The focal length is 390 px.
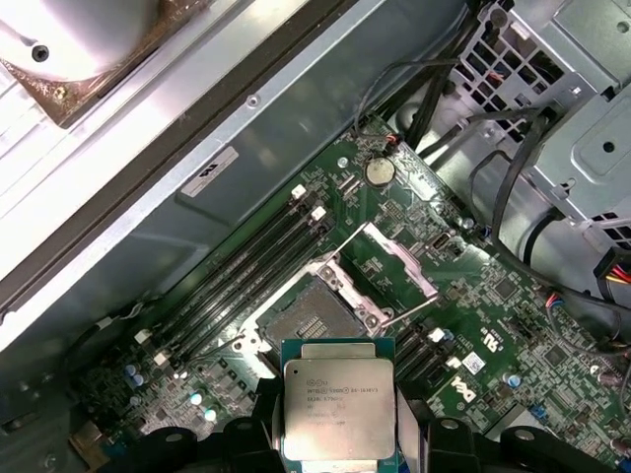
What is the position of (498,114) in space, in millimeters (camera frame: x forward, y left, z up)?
(278, -131, 91)

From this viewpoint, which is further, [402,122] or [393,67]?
[402,122]

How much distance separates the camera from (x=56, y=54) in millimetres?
296

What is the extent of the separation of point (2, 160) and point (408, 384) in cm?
36.2

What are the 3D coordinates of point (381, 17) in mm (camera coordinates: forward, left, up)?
(165, -28, 96)

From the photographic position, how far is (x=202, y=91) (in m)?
0.315

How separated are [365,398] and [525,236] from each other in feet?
0.705

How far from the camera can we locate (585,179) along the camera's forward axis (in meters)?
0.200

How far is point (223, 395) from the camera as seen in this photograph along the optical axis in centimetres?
27.7

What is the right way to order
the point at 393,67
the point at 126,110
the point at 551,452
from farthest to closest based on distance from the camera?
1. the point at 126,110
2. the point at 393,67
3. the point at 551,452

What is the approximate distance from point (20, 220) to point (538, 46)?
0.388m

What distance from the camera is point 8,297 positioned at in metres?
0.135

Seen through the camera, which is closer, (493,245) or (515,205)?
(493,245)

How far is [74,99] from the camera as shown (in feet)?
1.028

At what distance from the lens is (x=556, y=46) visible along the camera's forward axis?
20.8 centimetres

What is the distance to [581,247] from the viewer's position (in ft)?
0.958

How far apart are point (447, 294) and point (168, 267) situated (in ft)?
0.635

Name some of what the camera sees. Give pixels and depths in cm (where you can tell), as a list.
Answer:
- thin wire lever [413, 311]
- cpu cover [398, 259]: 28.1 cm
